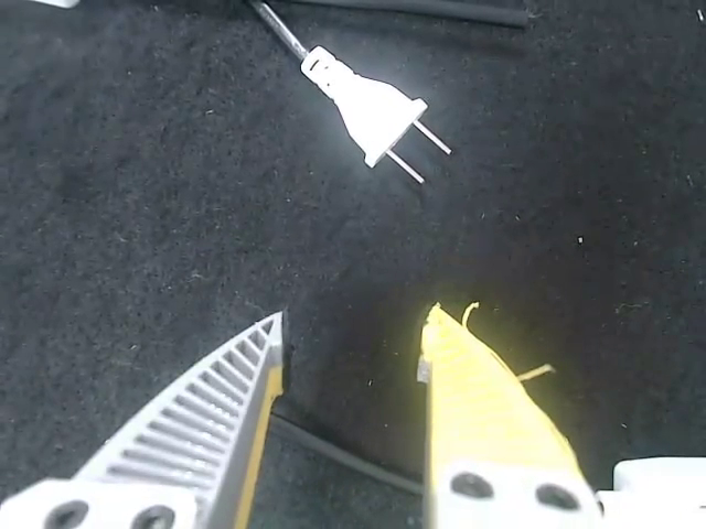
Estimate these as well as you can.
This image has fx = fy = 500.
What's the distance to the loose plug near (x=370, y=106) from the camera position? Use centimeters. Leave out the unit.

16.8

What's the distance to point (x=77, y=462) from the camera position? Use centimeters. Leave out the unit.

15.5

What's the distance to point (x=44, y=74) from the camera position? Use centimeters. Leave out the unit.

17.0

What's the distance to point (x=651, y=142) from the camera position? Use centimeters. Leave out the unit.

17.4

